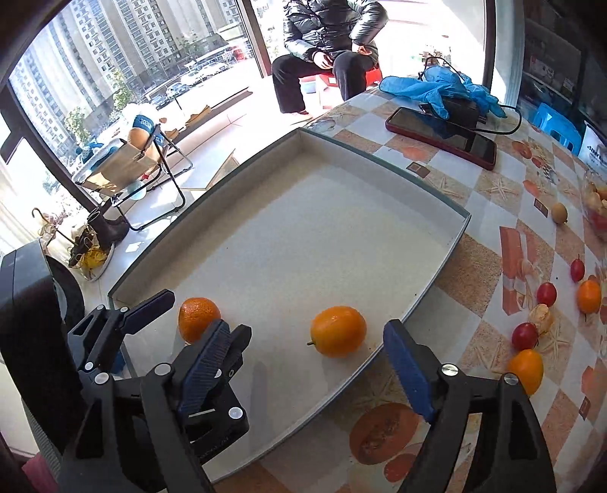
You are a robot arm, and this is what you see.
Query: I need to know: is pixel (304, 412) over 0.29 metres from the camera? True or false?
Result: False.
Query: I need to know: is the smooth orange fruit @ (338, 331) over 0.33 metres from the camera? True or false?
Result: False.
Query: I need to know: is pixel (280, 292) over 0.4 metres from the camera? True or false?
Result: False.
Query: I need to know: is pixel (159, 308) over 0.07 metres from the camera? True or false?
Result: True.
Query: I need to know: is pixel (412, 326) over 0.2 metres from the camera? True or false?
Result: False.
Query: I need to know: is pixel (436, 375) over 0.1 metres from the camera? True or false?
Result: False.
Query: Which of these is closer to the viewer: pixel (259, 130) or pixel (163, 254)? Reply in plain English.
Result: Pixel (259, 130) and pixel (163, 254) differ in depth, and the closer of them is pixel (163, 254).
